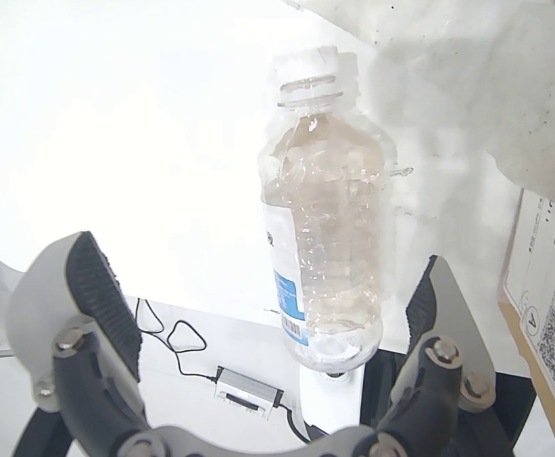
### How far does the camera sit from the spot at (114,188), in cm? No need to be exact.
Close to 26 centimetres.

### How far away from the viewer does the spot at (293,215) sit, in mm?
That's 161 millimetres.

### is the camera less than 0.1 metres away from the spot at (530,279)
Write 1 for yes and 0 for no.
0

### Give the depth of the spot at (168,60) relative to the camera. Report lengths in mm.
It's about 202 millimetres away.

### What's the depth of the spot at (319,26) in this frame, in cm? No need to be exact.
17 centimetres or so.

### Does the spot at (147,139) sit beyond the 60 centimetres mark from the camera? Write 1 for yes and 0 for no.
0

